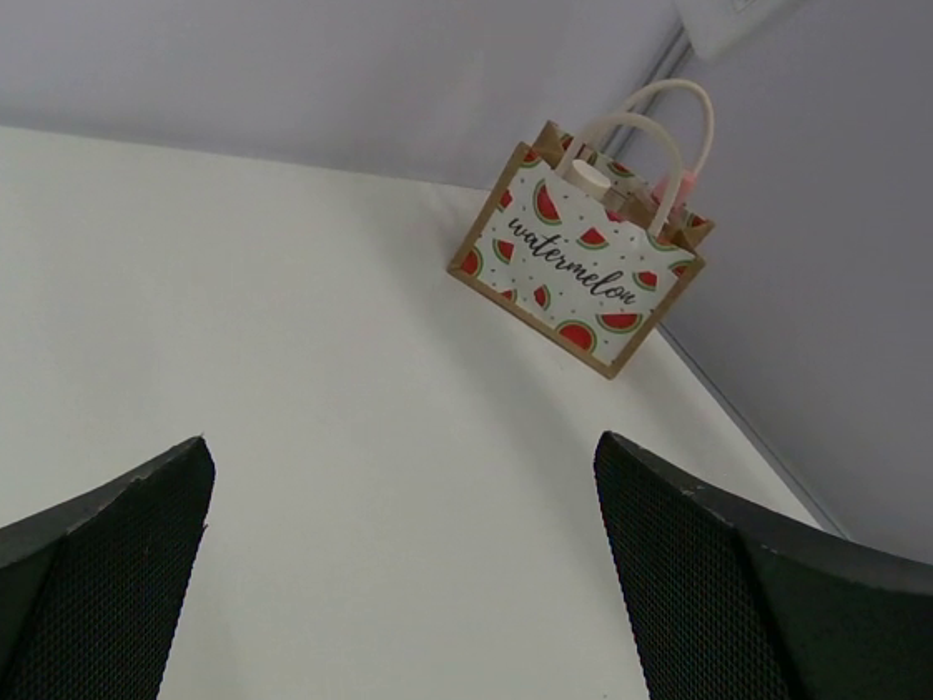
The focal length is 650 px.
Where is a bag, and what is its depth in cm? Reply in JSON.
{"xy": [591, 273], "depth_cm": 65.9}
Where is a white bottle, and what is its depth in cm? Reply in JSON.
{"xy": [724, 4], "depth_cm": 46.5}
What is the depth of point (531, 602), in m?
0.459
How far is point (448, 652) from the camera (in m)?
0.407
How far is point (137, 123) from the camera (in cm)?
67.1
